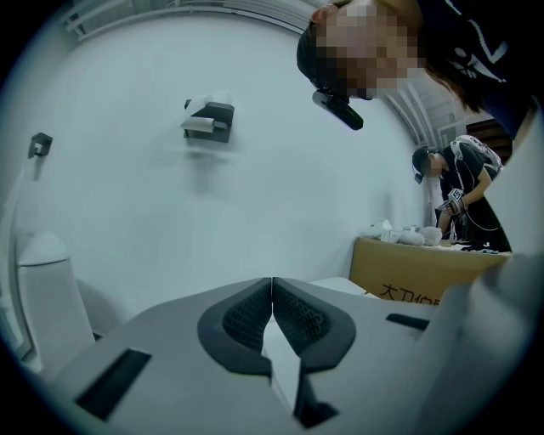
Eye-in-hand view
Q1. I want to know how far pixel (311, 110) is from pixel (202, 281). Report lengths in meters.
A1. 0.966m

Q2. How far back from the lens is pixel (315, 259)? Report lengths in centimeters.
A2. 59.2cm

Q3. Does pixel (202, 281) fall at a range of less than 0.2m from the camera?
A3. no

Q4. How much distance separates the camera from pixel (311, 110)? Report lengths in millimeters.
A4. 571mm

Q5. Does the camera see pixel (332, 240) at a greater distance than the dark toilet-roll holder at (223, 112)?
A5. yes

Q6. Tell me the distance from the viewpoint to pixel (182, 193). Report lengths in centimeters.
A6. 39.9cm

